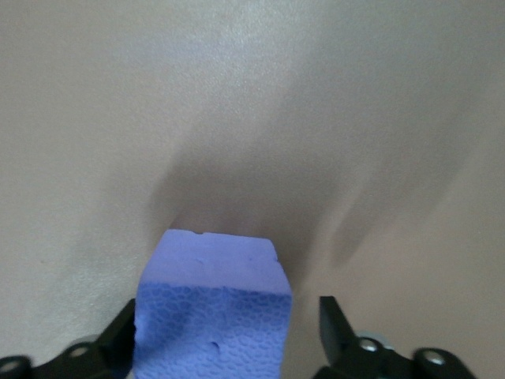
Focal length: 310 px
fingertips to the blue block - 2.2 inches
